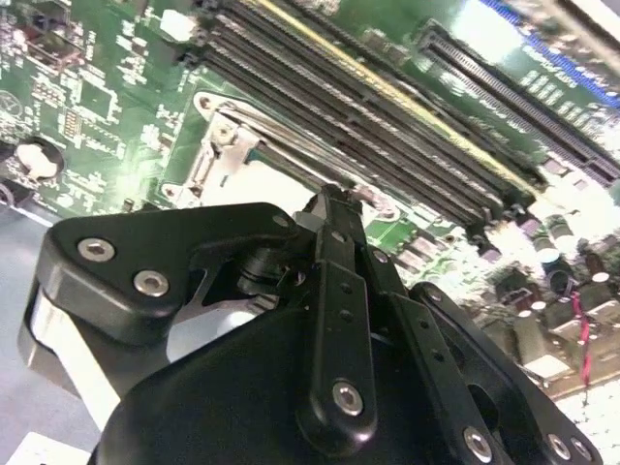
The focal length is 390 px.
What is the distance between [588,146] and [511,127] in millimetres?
26

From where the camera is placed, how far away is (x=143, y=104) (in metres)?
0.168

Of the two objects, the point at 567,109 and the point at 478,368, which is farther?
the point at 567,109

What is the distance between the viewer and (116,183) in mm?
200

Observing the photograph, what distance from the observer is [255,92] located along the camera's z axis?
152 millimetres

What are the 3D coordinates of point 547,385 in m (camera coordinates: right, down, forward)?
(0.120, 0.077, 0.190)

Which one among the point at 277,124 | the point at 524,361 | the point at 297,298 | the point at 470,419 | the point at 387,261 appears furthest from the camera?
the point at 524,361

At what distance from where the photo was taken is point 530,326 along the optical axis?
7.71 inches

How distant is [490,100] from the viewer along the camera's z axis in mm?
132

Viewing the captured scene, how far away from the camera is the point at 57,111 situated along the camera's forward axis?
0.588 feet

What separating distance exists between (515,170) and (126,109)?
0.167 metres

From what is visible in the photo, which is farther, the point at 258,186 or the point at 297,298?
the point at 258,186

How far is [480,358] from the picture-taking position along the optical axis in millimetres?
98

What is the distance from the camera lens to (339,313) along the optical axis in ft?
0.269

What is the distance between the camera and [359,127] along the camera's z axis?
153mm

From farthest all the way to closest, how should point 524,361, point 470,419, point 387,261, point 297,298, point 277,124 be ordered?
point 524,361 > point 277,124 > point 387,261 > point 297,298 > point 470,419

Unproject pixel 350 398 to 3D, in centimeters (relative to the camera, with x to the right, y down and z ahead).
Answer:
(0.7, 2.8, 6.3)

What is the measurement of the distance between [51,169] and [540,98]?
22.1 centimetres

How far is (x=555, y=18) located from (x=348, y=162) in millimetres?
104

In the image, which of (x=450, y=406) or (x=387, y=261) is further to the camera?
(x=387, y=261)

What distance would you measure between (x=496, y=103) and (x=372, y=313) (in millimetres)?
86

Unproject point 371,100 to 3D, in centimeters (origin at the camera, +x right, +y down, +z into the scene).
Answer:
(2.4, -4.9, 14.5)
